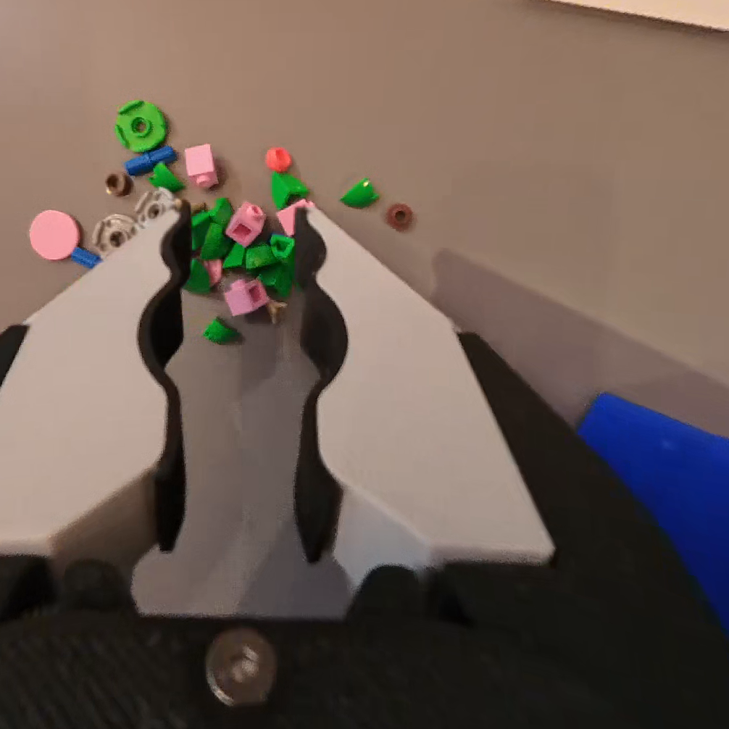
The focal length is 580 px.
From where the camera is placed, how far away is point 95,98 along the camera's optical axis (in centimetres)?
16.0

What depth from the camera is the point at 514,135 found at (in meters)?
0.18

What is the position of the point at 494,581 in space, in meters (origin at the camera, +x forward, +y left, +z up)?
(0.069, -0.012, -0.021)

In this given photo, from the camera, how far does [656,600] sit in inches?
2.79

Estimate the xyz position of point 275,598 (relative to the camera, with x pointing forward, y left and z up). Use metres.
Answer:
(0.210, 0.033, -0.076)

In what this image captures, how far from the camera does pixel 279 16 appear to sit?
0.16m

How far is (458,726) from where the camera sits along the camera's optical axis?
0.179 feet

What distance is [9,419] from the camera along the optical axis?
2.83 inches

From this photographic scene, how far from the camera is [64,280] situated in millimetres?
173

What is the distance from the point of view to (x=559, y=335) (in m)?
0.20

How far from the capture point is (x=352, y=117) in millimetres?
173
